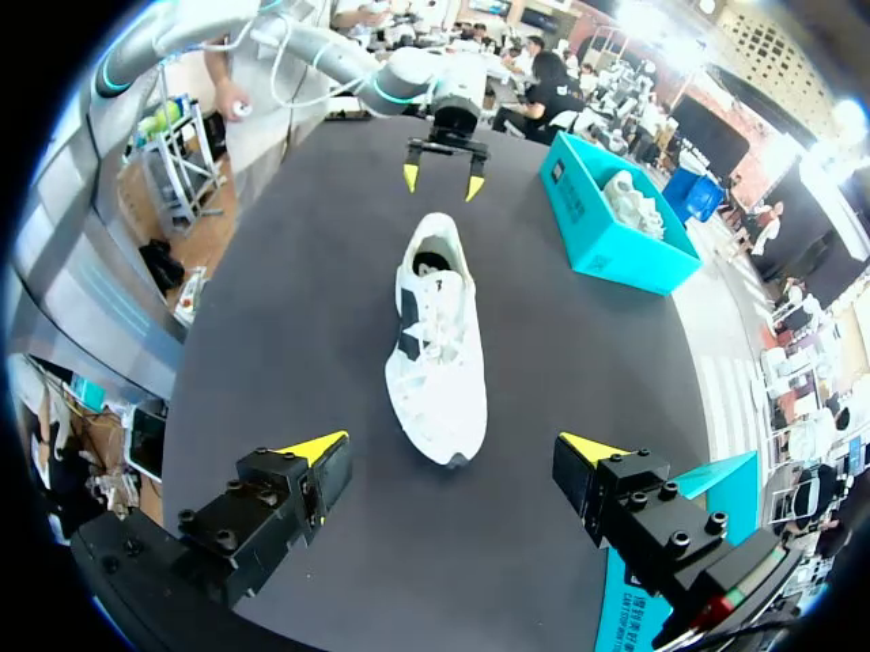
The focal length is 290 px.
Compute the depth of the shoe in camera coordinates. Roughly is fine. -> 29 cm
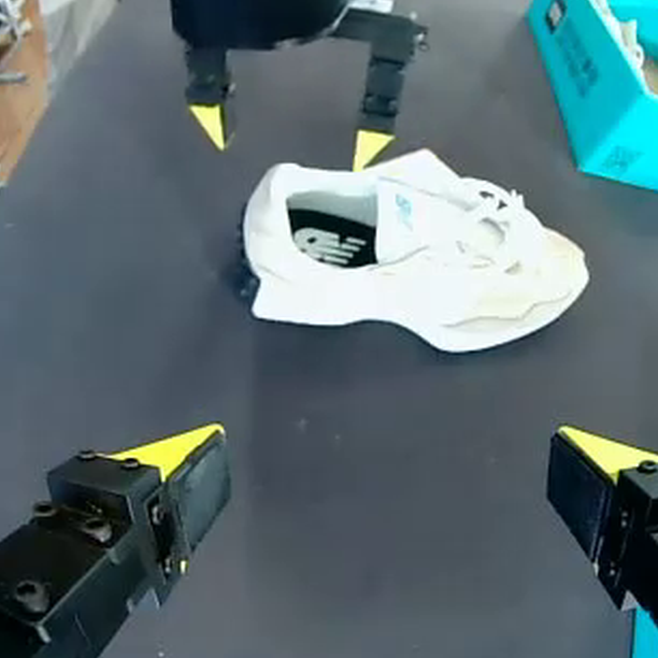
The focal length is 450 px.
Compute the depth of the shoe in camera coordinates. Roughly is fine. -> 30 cm
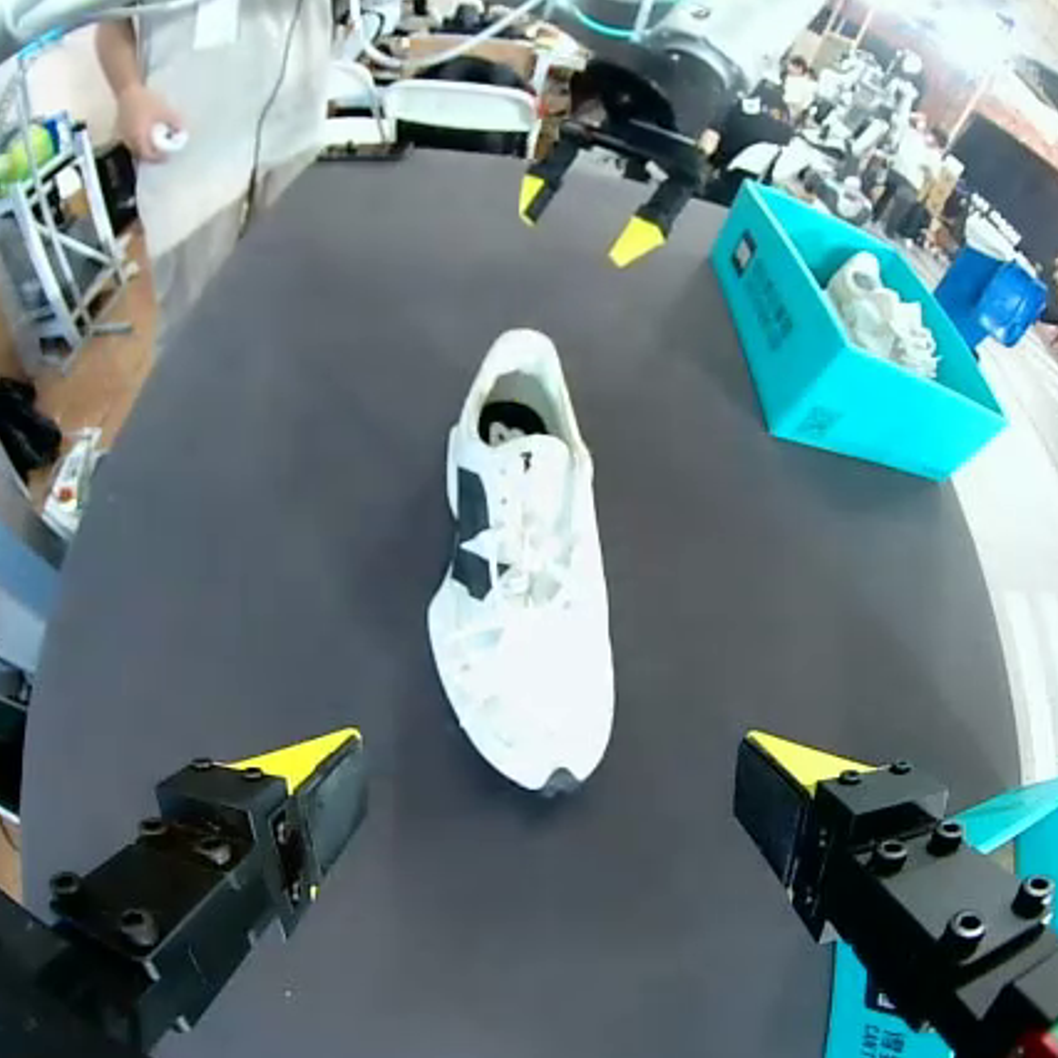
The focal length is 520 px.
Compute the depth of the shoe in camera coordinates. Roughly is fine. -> 29 cm
